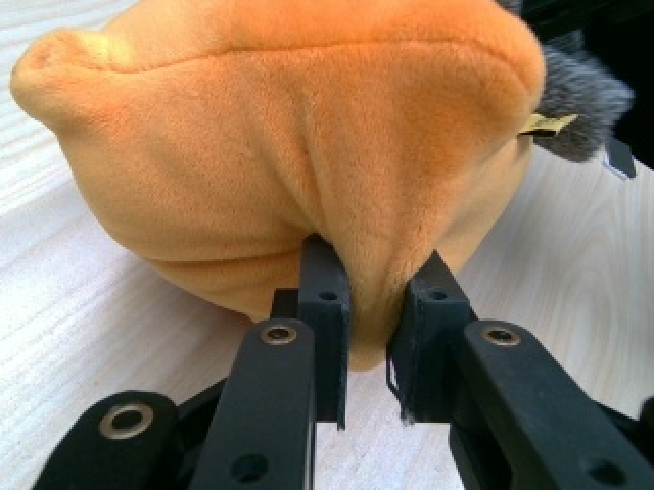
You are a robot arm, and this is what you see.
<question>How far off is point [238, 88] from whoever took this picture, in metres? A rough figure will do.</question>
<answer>0.09 m.</answer>
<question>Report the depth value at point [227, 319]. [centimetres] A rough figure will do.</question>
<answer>16 cm.</answer>
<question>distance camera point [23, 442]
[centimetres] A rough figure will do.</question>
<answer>12 cm.</answer>
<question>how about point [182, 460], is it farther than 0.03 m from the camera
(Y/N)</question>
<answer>Y.</answer>
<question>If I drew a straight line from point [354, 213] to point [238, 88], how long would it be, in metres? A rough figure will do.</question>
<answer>0.04 m.</answer>
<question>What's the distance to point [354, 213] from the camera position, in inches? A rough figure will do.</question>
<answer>3 in.</answer>
